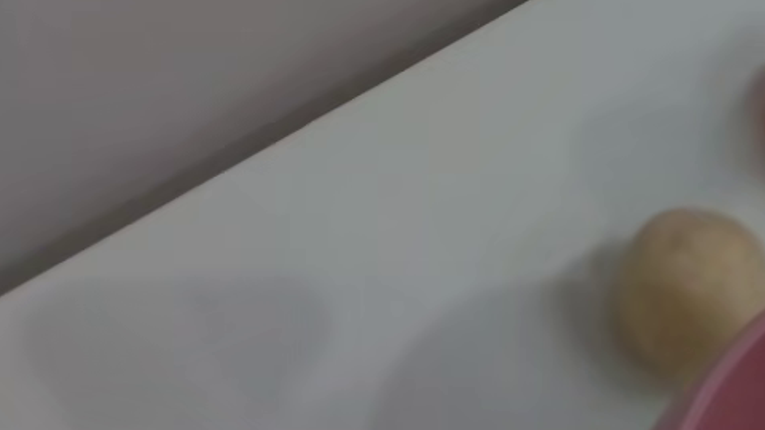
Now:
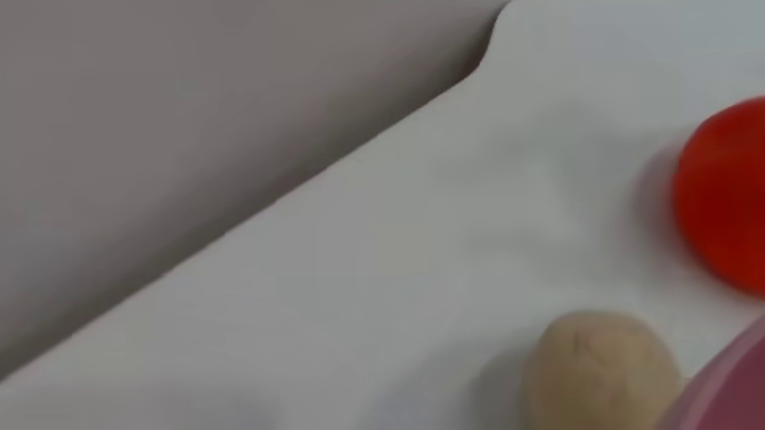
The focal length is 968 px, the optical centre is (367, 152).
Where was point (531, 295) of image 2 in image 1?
[627, 196]
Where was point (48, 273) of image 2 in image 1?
[154, 143]
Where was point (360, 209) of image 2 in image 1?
[458, 102]
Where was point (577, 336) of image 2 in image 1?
[676, 234]
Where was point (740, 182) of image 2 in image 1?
out of view
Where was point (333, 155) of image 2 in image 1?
[431, 50]
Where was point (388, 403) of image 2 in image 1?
[477, 289]
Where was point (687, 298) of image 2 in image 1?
out of view
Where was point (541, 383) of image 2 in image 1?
[634, 277]
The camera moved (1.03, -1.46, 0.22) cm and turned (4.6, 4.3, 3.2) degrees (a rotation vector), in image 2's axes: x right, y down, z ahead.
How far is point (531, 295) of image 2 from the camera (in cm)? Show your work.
In image 1: (627, 196)
Lens distortion: small
Corrected for the turn = (627, 196) rotated by (-4.6, -4.3, -3.2) degrees = (556, 260)
Disparity in y = 260 - 295 = -35 px
Pixels from centre = 260 - 152 = 108 px
Depth = (focal length * move down - pixels from centre * move ahead) / disparity = (968 * (-1.46) - 108 * 0.22) / (-35) = (-1413.28 - 23.76) / (-35) = -1437.04 / (-35) = 41.1 cm
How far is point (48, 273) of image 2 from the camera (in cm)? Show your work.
In image 1: (154, 143)
Lens distortion: small
Corrected for the turn = (154, 143) rotated by (-4.6, -4.3, -3.2) degrees = (78, 236)
Disparity in y = 236 - 273 = -37 px
Pixels from centre = 236 - 152 = 84 px
Depth = (focal length * move down - pixels from centre * move ahead) / disparity = (968 * (-1.46) - 84 * 0.22) / (-37) = (-1413.28 - 18.48) / (-37) = -1431.76 / (-37) = 38.7 cm
